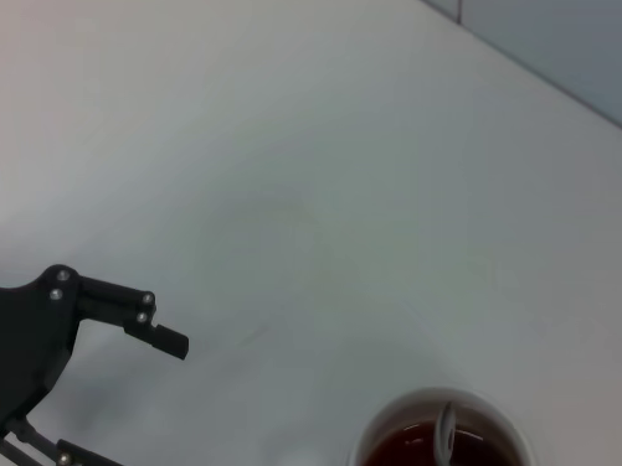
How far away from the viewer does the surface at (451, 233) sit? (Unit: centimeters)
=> Relative to the camera, the surface at (451, 233) sits at a depth of 48 cm.
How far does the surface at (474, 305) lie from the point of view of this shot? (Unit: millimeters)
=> The surface at (474, 305) sits 448 mm from the camera.
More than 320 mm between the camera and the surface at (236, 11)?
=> Yes
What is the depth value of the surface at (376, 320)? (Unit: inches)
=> In this image, the depth of the surface at (376, 320) is roughly 18 in.
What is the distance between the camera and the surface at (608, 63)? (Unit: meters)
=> Along the camera's viewing axis, the surface at (608, 63) is 0.47 m out.
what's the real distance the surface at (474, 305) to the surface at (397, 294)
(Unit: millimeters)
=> From the surface at (474, 305) to the surface at (397, 294) it is 47 mm.
